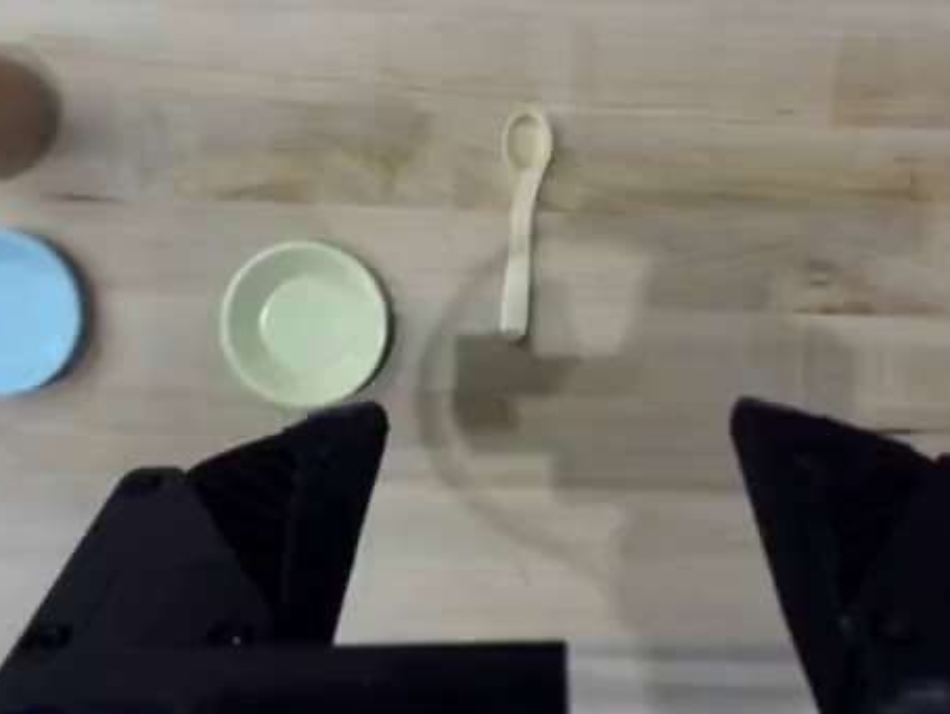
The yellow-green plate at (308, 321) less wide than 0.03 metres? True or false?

false

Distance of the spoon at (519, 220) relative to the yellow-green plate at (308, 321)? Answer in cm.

11 centimetres

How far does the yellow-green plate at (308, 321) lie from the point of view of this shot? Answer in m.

0.37 metres

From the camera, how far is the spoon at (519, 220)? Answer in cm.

37 centimetres

